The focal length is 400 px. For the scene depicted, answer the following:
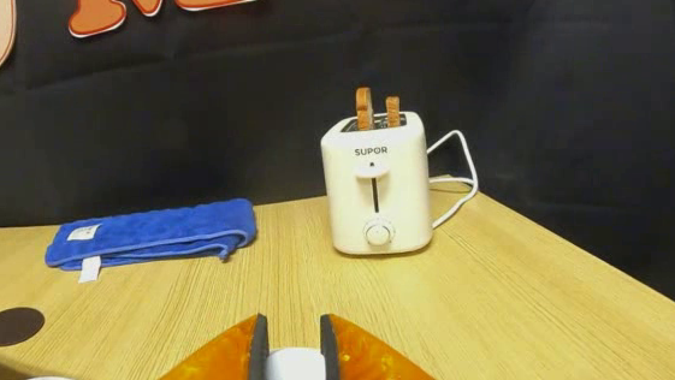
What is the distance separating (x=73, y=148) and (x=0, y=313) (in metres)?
0.41

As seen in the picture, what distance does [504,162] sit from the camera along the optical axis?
2.209 feet

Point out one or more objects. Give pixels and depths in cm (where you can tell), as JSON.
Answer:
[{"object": "toaster", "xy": [376, 182], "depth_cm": 43.4}, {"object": "white teacup lid", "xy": [295, 374]}, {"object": "table", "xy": [574, 344], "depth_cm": 24.7}, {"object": "dark round coaster", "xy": [17, 327], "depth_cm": 32.7}, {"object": "folded blue towel", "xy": [153, 233], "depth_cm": 57.0}]

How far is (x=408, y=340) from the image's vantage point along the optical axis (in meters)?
0.31

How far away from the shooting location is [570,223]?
0.61 m

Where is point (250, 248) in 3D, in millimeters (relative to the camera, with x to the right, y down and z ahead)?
(-125, 100, 556)

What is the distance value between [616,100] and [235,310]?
2.117 feet

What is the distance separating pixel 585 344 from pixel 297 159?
1.815 feet

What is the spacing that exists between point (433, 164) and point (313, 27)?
35.0 centimetres

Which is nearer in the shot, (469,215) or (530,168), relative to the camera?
(469,215)

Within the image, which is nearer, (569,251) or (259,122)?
(569,251)

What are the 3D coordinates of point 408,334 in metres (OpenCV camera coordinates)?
(0.065, 0.144, 0.315)

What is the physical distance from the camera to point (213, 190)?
0.69 meters

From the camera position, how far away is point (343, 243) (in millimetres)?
482

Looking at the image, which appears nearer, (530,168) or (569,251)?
(569,251)

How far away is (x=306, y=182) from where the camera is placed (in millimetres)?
698

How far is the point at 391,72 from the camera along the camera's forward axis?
0.62 meters

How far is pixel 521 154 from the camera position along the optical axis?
64.4 centimetres
